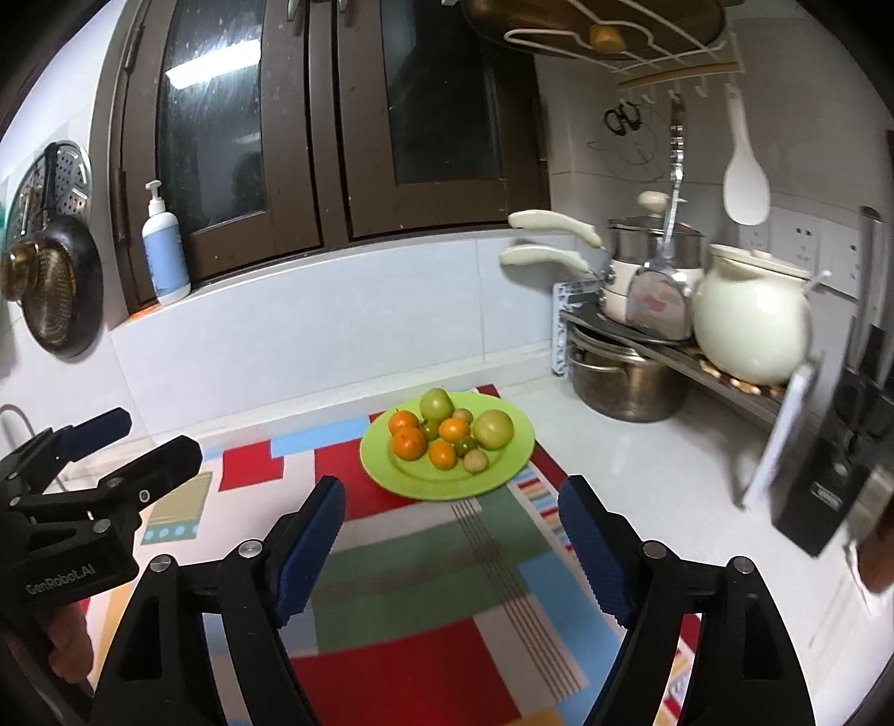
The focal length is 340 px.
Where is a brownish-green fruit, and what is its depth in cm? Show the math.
Location: (491, 429)
Edge pixels: (477, 440), (510, 418)
Size in pixels = √((510 − 477)² + (440 − 418)²) = 40 px
Physical size ≈ 4.9 cm
Depth = focal length × physical size ÷ size in pixels = 340 × 4.9 ÷ 40 = 41.7 cm
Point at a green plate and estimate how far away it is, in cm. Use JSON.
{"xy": [417, 479], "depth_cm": 38.3}
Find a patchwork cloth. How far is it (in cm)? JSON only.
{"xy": [445, 614], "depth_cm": 24.0}
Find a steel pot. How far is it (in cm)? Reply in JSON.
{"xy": [628, 386], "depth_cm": 42.5}
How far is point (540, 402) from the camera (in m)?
0.53
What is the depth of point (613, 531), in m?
0.08
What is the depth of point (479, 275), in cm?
50.2
